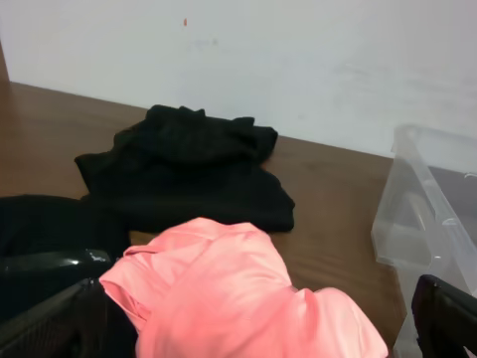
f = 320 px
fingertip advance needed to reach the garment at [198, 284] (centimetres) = 11
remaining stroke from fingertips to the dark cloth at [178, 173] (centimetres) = 26
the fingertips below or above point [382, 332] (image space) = above
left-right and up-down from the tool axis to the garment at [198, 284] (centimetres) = left by 4 and down by 10
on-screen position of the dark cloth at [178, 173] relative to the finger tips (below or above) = above
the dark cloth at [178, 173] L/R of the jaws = left
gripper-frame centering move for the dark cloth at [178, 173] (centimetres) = left by 8 and down by 8
